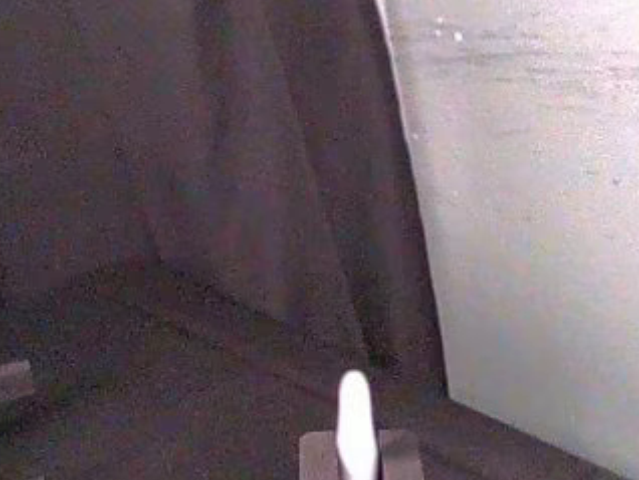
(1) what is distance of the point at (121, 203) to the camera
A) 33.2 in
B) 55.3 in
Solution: A) 33.2 in
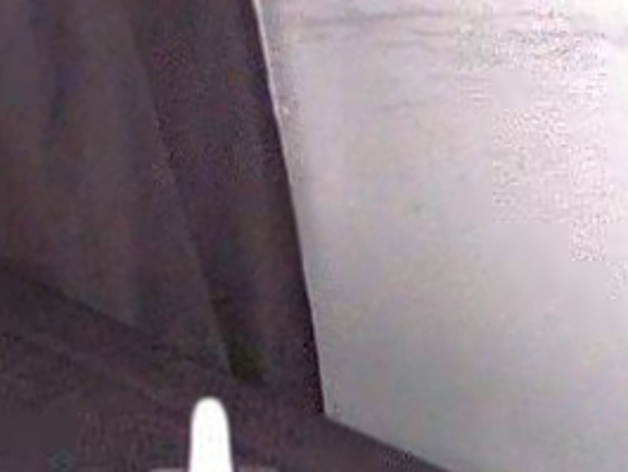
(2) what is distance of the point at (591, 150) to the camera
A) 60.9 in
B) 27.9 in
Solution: B) 27.9 in
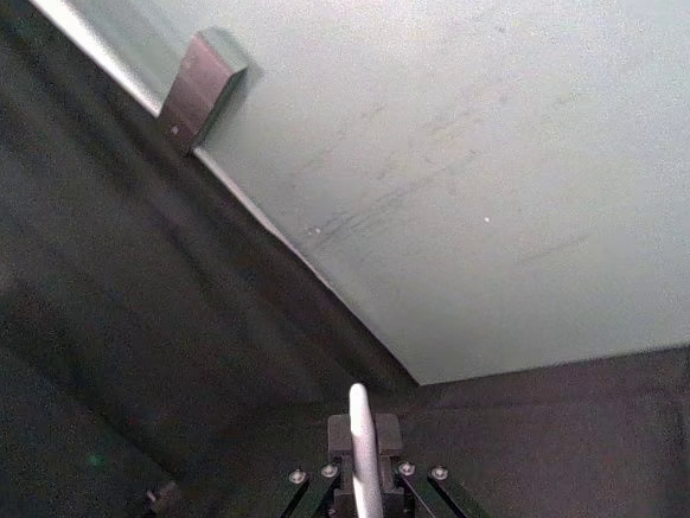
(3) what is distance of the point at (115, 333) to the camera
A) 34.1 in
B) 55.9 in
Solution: A) 34.1 in
